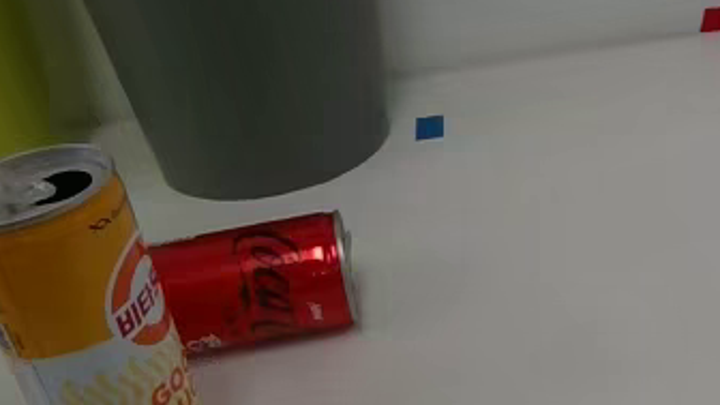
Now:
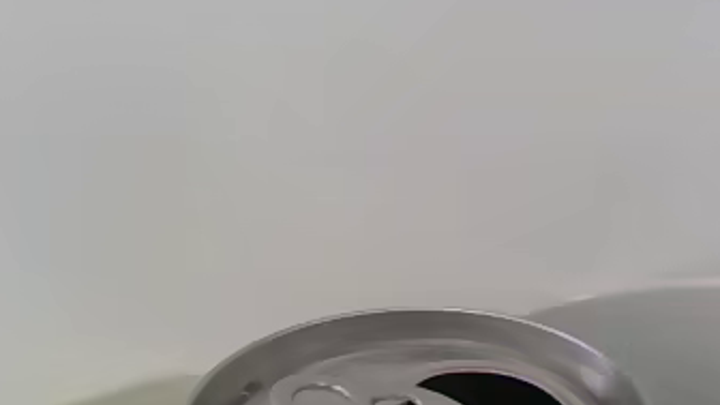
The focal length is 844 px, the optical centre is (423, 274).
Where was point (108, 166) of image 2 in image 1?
out of view
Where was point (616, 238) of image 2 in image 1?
out of view
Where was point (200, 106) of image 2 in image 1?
out of view
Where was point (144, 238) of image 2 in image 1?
out of view
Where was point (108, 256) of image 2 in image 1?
out of view
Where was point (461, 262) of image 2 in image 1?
out of view
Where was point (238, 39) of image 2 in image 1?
out of view
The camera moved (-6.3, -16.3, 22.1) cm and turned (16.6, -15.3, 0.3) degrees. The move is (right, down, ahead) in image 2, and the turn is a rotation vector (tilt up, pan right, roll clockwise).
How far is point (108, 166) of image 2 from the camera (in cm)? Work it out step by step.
Match in image 1: out of view, so can't triangulate
Estimated depth ≈ 41.4 cm
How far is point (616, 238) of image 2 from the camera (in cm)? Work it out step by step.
Match in image 1: out of view, so can't triangulate
Estimated depth ≈ 38.3 cm
